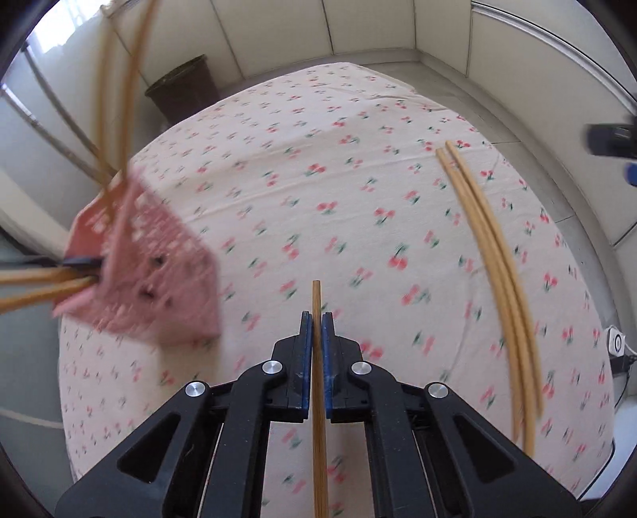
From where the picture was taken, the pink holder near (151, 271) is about 102 millimeters away.
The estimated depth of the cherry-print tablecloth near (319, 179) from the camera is 201 millimeters.
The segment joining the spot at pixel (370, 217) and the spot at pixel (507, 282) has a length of 112 millimeters.
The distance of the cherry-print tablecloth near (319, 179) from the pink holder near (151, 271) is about 149 millimeters.
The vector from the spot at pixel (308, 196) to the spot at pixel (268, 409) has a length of 163 millimeters.
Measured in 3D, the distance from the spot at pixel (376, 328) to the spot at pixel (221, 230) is 146 millimeters.
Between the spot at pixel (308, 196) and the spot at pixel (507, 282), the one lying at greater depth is the spot at pixel (308, 196).
